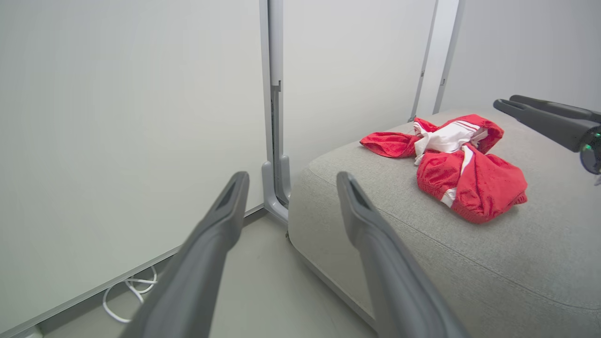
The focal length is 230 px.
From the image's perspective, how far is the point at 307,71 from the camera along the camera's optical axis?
0.776 m

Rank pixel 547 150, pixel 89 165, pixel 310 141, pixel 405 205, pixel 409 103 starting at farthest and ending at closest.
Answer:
1. pixel 409 103
2. pixel 310 141
3. pixel 547 150
4. pixel 89 165
5. pixel 405 205

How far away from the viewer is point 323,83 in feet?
2.796

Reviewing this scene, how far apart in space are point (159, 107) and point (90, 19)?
191mm

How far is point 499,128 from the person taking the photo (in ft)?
1.474

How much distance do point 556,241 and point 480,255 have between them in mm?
113

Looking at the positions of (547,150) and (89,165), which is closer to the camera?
(89,165)

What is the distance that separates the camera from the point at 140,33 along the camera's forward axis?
44.1cm

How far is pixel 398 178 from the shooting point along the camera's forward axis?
0.450 meters

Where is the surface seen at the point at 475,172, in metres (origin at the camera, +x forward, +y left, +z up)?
(0.368, -0.285, -0.015)

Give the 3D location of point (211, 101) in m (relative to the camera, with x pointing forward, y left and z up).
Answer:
(0.590, 0.230, 0.160)

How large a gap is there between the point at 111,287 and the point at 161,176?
367 mm

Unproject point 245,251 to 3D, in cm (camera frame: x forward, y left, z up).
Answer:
(74.4, 18.0, -28.8)

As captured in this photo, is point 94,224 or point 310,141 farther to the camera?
point 310,141

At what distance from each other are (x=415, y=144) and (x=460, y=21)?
1.061m

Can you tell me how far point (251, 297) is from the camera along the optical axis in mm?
605

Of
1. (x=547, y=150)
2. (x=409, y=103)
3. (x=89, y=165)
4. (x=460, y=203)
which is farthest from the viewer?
(x=409, y=103)

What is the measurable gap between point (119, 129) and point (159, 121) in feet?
0.262

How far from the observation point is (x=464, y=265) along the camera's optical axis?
307mm

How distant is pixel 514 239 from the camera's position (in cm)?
30.9

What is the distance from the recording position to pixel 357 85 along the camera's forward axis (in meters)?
1.000

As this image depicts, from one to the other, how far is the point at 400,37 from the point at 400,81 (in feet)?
0.756

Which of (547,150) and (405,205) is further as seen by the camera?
(547,150)
